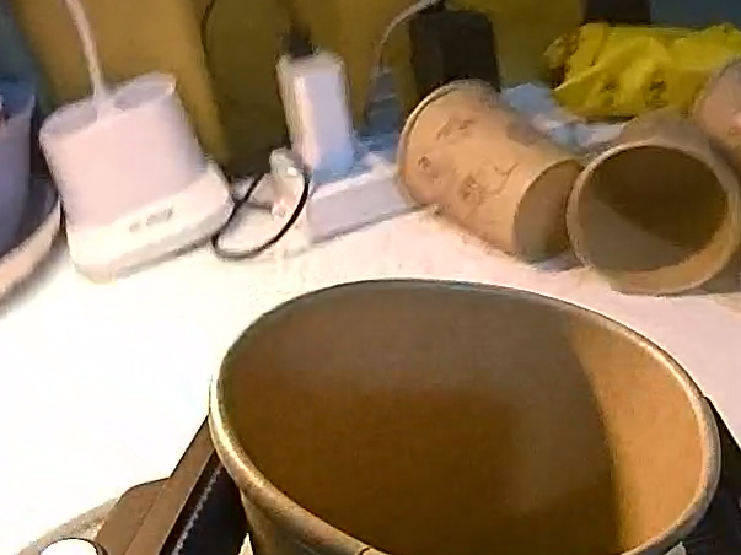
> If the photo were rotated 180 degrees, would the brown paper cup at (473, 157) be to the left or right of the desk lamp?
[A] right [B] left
B
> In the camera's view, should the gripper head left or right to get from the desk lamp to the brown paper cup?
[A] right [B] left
A
